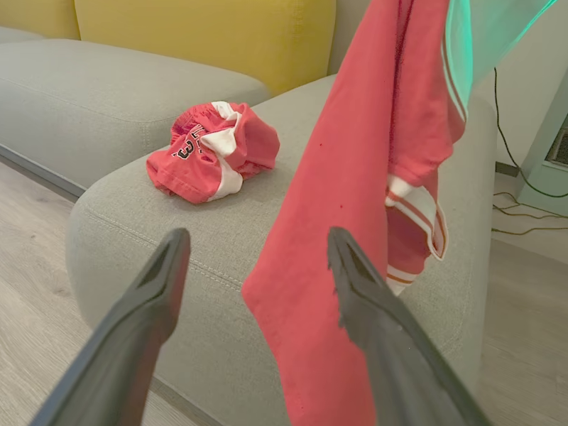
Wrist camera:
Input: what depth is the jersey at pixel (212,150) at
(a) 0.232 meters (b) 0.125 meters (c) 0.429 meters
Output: c
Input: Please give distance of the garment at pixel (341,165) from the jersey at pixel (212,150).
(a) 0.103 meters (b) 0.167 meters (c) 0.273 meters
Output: c
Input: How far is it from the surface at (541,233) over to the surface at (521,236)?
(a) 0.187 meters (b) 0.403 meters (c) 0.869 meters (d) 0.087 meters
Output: d
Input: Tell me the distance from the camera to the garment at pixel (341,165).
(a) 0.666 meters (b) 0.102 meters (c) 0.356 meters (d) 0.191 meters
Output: d
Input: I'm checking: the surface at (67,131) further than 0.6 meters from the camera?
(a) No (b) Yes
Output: b
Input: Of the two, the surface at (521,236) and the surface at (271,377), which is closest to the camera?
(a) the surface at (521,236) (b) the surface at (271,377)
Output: b
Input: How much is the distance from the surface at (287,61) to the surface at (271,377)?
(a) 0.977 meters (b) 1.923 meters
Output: a
